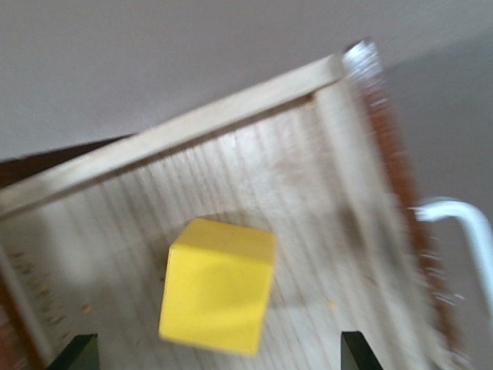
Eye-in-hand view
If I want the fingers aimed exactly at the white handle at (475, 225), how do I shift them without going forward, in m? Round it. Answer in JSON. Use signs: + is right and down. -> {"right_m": 0.19, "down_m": -0.01}
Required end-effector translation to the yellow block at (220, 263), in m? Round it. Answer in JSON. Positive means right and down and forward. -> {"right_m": 0.00, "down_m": -0.02, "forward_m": 0.03}
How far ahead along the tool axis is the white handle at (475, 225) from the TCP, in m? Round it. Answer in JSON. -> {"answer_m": 0.16}
